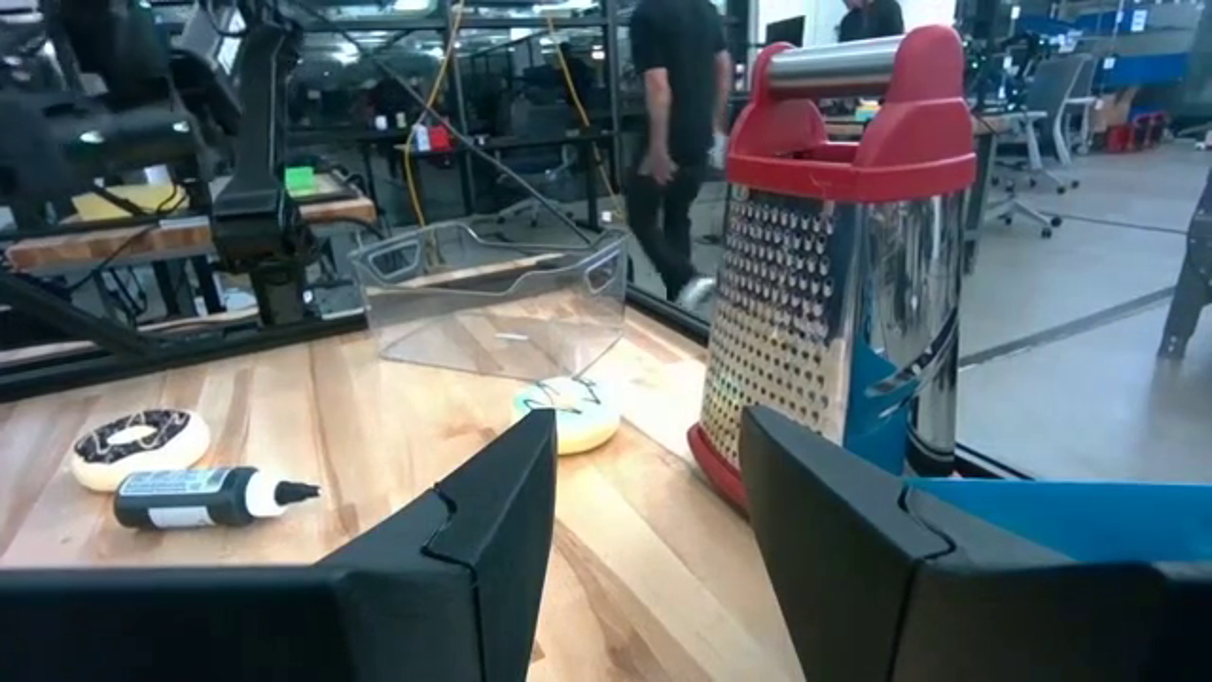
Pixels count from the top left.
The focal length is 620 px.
Q1. For my lab report, what is the width of the bottle located at 178,499? [cm] Roughly is fine. Don't use digits.
A1. three centimetres

Q2. Need to know how long the bottle located at 178,499 is before moving on. [cm] Roughly is fine. Don't use digits.
A2. twelve centimetres

